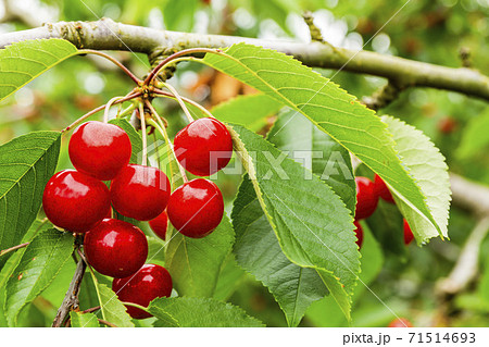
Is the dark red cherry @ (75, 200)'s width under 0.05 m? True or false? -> True
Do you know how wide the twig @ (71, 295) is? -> 0.004 m wide.
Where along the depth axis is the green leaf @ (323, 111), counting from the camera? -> Around 0.239 m.
